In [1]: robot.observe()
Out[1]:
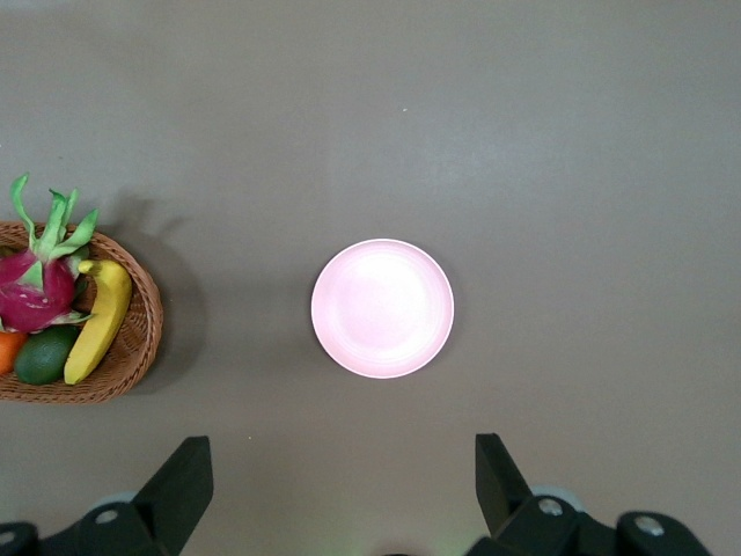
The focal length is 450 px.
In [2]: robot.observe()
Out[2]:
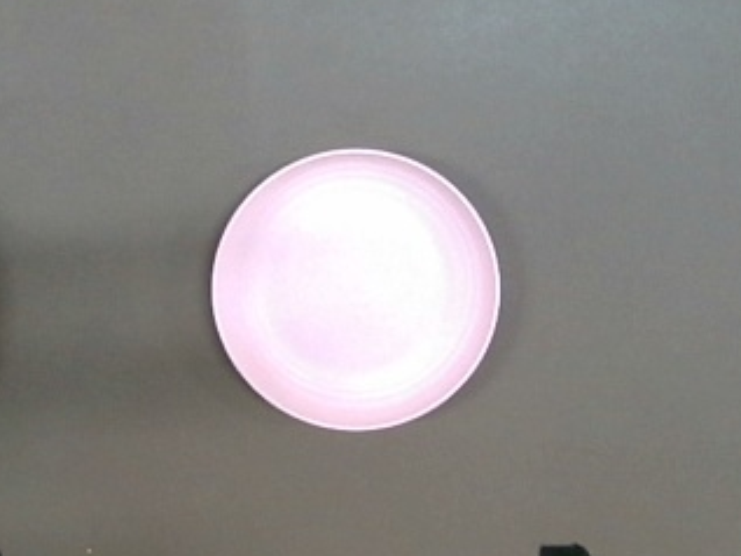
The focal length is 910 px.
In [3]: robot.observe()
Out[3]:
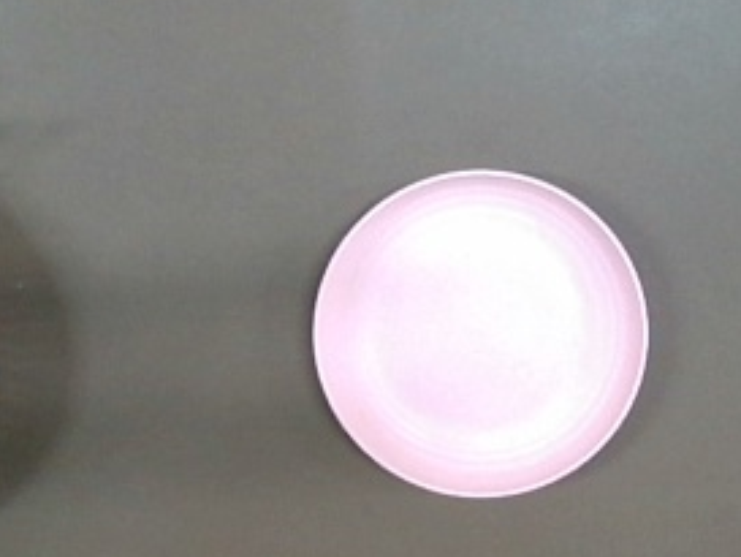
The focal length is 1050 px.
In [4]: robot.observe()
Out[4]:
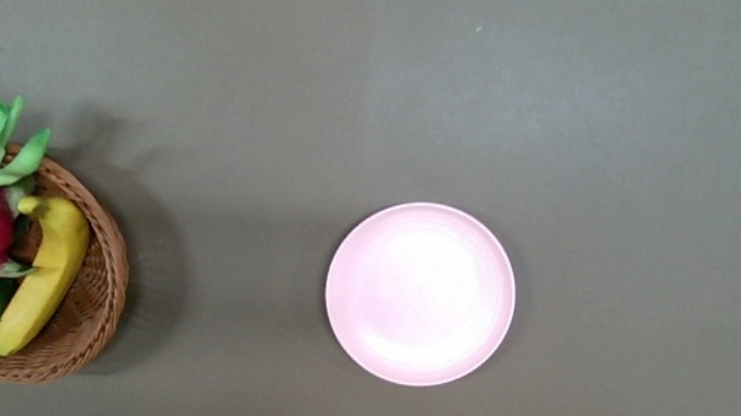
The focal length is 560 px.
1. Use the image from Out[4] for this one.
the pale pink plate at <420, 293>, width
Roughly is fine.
20 cm
